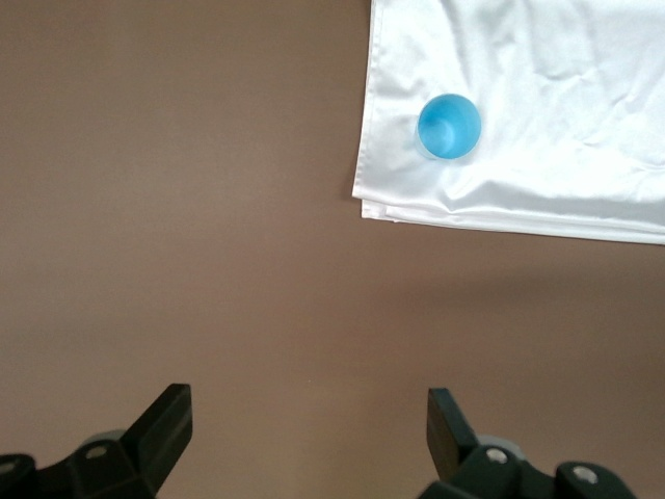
Prompt: How far is the surface at (369, 160) from the surface at (583, 256) in mm? Digits only.
Response: 333

Prompt: Estimate depth: the surface at (271, 120). Use mm. Digits only.
Response: 559

Prompt: How far does the surface at (432, 201) lie from the point of view of this shot in mm? Digits only.
Response: 552

